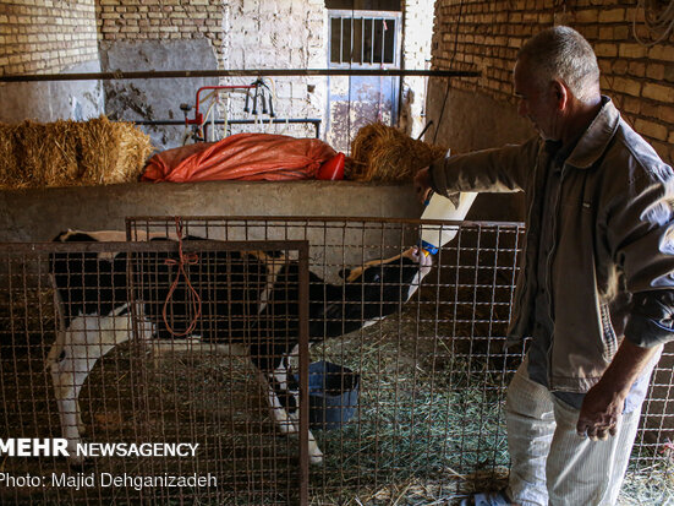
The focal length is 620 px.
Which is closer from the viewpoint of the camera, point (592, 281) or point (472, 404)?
point (592, 281)

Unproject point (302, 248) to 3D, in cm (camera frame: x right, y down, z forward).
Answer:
(-15, -2, 272)

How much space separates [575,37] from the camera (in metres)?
2.06

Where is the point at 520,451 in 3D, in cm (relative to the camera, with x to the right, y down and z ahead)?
(87, 94, 291)

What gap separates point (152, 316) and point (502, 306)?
3.50 m

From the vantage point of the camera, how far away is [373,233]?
603 centimetres

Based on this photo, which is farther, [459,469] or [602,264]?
[459,469]

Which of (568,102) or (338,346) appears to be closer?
(568,102)

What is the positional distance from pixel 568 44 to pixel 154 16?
1246 centimetres

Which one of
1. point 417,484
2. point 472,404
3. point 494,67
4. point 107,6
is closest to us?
point 417,484

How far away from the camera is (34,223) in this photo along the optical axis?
18.0 feet

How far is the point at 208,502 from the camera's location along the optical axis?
3326 millimetres

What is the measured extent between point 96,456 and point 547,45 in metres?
2.82

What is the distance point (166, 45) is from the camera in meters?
13.1

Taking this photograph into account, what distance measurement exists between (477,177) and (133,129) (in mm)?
3968

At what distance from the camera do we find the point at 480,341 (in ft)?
18.0

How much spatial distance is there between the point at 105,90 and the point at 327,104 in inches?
201

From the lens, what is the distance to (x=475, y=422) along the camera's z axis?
4112 millimetres

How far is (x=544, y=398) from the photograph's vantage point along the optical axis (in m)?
2.69

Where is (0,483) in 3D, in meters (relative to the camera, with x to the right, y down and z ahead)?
(-1.82, 1.25, 3.39)

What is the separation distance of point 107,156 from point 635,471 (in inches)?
183

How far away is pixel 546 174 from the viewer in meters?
2.40

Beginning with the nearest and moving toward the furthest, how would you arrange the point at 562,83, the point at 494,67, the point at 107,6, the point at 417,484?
1. the point at 562,83
2. the point at 417,484
3. the point at 494,67
4. the point at 107,6
